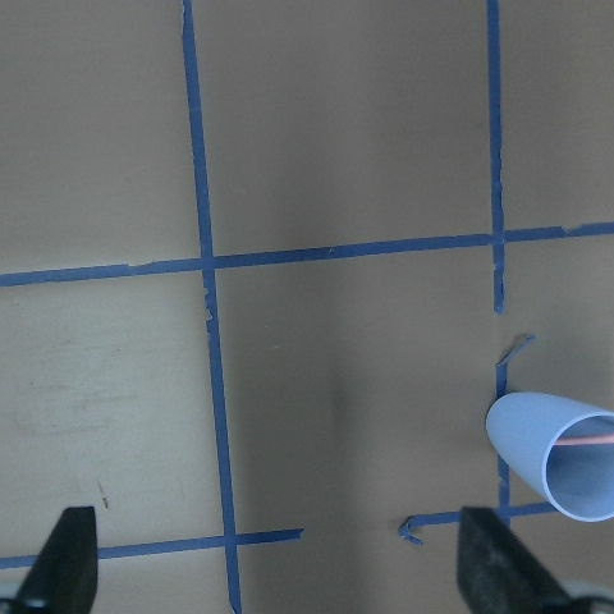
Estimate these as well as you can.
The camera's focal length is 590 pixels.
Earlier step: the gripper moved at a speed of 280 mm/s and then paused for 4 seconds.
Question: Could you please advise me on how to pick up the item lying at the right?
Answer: Please grip it gently around its outer wall and keep it level so that the pink item inside doesn't slide out.

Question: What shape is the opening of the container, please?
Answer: The opening is round.

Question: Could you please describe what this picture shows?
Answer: A gripper's dark fingers are above a grey surface marked with a grid of blue tape, with a light blue cup holding something pink lying on its side at the right.

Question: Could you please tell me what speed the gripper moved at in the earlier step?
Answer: The gripper moved at 280 mm/s.

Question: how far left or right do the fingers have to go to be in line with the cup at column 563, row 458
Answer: 25.5 cm to the right

